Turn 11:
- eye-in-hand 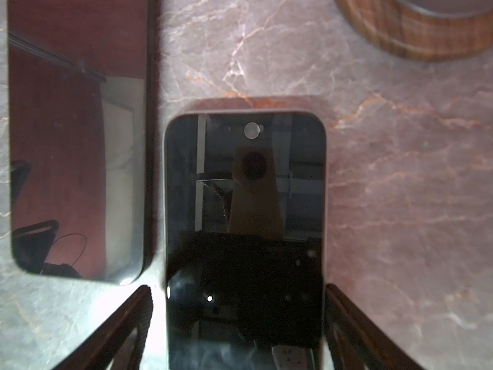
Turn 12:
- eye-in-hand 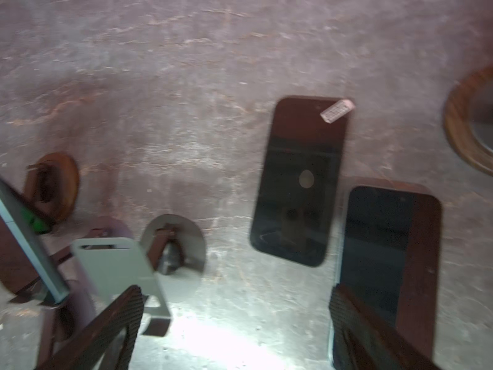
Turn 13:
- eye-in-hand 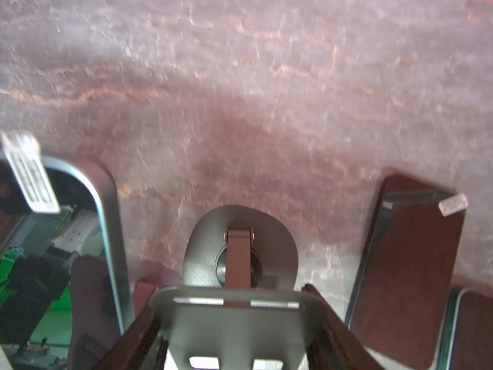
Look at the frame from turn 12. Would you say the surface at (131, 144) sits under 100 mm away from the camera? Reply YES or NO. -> NO
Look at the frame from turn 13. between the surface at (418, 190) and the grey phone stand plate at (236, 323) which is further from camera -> the surface at (418, 190)
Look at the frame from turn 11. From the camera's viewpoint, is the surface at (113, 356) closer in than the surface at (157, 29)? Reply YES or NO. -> YES
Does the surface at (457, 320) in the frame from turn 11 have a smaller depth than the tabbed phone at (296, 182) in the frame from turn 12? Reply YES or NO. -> YES
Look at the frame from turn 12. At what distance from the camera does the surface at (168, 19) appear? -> 272 mm
